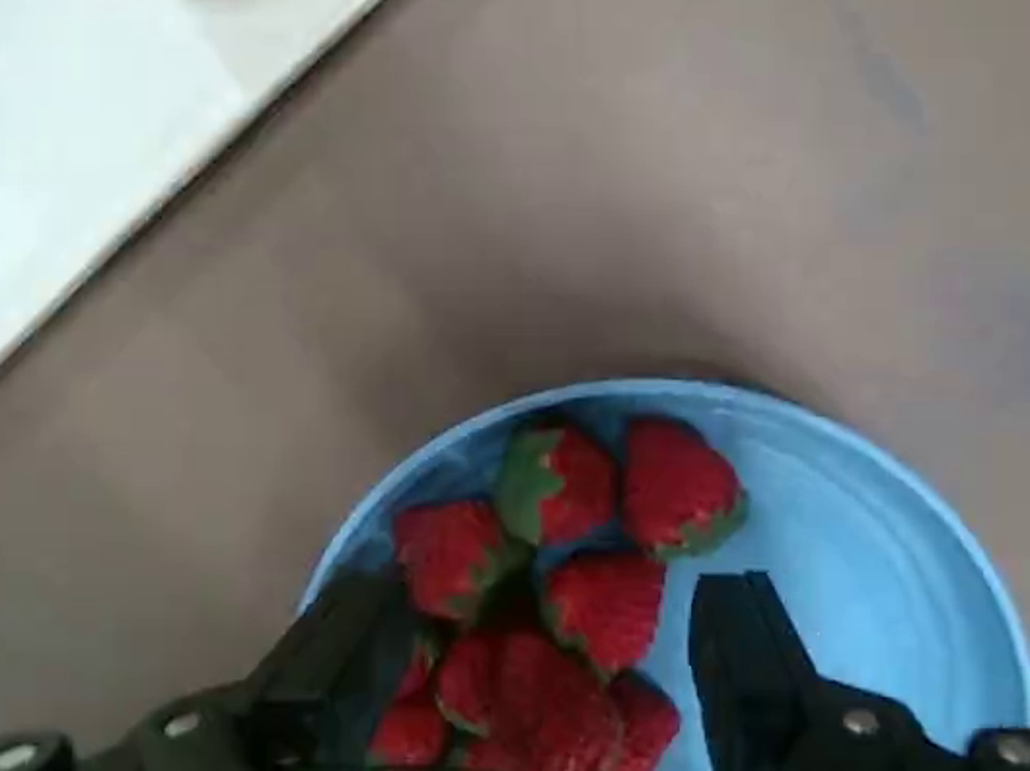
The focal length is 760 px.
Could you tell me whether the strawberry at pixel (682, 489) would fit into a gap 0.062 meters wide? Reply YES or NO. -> YES
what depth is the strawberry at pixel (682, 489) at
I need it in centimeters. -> 18.2
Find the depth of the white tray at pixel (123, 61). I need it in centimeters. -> 20.0
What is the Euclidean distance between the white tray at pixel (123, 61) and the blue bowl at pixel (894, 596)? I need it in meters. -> 0.255
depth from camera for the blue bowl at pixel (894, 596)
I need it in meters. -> 0.207
